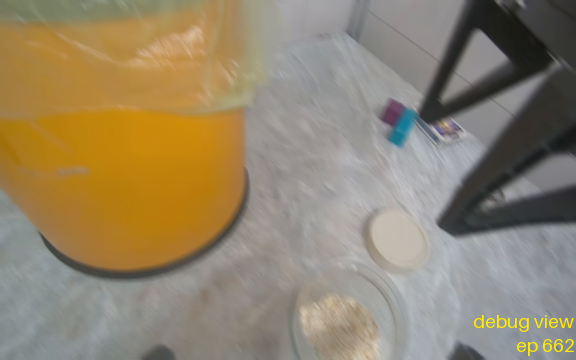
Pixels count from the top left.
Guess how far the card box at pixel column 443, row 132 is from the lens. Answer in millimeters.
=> 496
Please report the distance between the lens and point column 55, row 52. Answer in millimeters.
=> 143
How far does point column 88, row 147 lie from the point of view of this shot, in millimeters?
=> 188
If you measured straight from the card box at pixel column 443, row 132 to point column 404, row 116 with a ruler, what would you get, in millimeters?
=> 77
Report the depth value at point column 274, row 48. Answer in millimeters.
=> 211
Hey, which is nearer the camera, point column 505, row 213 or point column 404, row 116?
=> point column 505, row 213
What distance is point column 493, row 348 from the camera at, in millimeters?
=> 300
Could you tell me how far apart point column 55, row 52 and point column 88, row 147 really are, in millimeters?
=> 59
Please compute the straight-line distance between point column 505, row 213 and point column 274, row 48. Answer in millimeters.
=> 172
